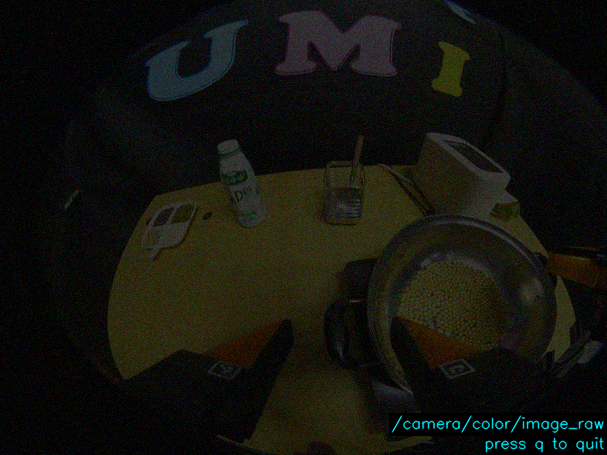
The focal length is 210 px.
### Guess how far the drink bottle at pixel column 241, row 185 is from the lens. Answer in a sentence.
From the viewpoint of this photo, the drink bottle at pixel column 241, row 185 is 14.0 in away.

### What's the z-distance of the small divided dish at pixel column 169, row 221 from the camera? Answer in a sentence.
The small divided dish at pixel column 169, row 221 appears at a camera distance of 17.9 in.

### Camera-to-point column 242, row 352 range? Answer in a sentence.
In camera coordinates, point column 242, row 352 has a depth of 3.8 in.

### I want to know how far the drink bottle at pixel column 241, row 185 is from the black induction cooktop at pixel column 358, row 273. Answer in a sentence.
The drink bottle at pixel column 241, row 185 and the black induction cooktop at pixel column 358, row 273 sit about 10.4 in from each other.

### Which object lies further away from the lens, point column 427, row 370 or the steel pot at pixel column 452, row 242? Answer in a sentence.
Between point column 427, row 370 and the steel pot at pixel column 452, row 242, the more distant from the lens is the steel pot at pixel column 452, row 242.

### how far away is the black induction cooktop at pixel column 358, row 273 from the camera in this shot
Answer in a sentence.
The camera is separated from the black induction cooktop at pixel column 358, row 273 by 10.1 in.

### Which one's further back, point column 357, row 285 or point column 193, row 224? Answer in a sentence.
Depth comparison of point column 357, row 285 and point column 193, row 224: the farther is point column 193, row 224.

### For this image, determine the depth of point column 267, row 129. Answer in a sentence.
Point column 267, row 129 sits 21.0 in from the camera.

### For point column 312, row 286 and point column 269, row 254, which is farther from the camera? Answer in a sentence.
Of point column 312, row 286 and point column 269, row 254, the one farther from the camera is point column 269, row 254.

